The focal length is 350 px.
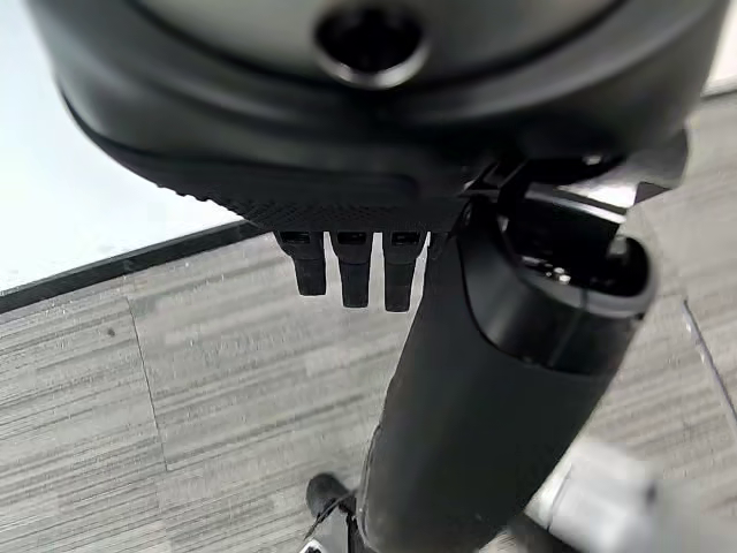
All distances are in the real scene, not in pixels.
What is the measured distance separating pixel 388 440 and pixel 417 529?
26mm

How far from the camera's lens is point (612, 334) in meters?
0.054

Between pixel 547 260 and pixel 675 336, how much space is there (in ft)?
2.406

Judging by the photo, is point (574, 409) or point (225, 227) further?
point (225, 227)

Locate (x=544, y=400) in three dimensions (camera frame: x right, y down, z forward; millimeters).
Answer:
(28, 19, 60)

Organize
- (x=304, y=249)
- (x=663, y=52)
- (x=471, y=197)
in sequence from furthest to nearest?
(x=304, y=249) → (x=471, y=197) → (x=663, y=52)

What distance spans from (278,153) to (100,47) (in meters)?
0.022

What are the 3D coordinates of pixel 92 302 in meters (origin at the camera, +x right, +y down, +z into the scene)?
(-0.488, 0.021, 0.585)

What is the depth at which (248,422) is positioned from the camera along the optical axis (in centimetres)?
56.8

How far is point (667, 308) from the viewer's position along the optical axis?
2.028 feet

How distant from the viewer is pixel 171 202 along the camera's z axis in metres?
0.539

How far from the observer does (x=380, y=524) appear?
99 mm

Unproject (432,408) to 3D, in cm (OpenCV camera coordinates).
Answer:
(1.0, 2.4, 7.1)

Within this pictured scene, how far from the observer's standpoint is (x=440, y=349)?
0.218 ft

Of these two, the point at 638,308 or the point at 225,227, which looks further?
the point at 225,227

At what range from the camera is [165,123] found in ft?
0.153

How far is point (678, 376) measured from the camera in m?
0.599

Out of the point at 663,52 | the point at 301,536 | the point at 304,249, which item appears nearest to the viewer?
the point at 663,52

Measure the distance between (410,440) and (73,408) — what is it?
706 mm

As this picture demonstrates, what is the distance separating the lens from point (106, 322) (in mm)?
583

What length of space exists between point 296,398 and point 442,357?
22.18 inches

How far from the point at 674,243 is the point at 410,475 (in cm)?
77.5

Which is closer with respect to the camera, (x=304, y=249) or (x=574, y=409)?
(x=574, y=409)
